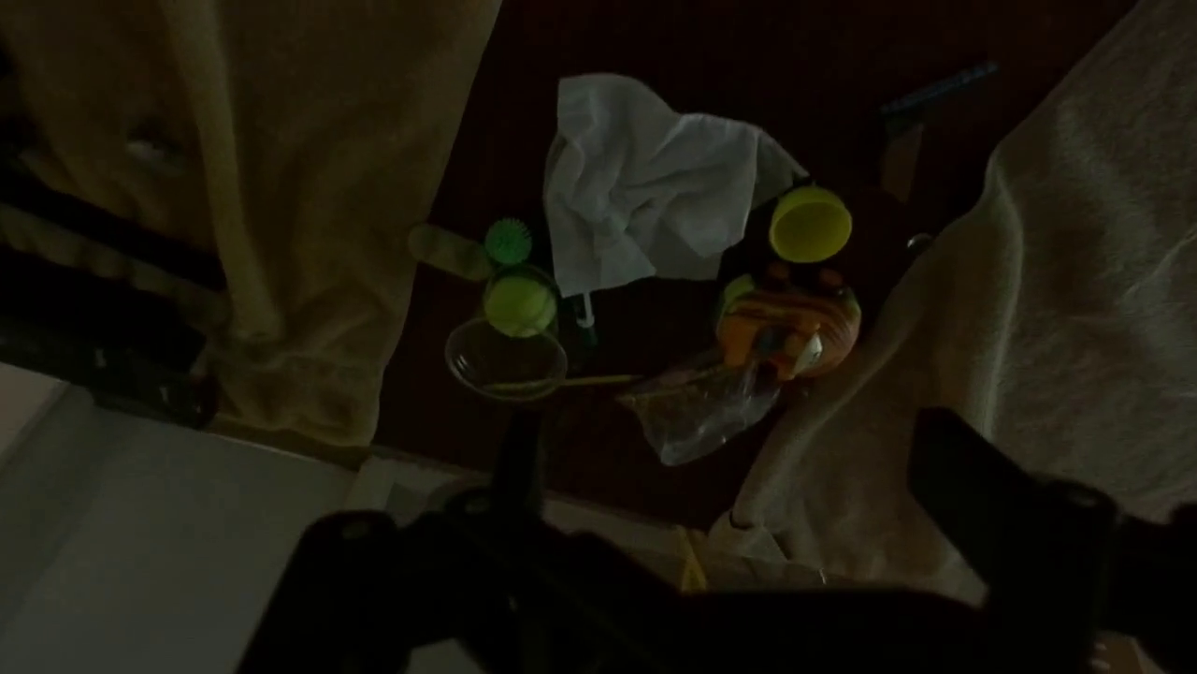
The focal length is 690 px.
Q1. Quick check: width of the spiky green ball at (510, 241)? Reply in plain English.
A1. The breadth of the spiky green ball at (510, 241) is about 4 centimetres.

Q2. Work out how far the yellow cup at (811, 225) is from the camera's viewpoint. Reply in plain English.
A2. The camera sees the yellow cup at (811, 225) at a depth of 52 centimetres.

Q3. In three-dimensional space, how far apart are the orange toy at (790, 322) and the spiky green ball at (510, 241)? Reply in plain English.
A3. The segment joining the orange toy at (790, 322) and the spiky green ball at (510, 241) has a length of 24 centimetres.

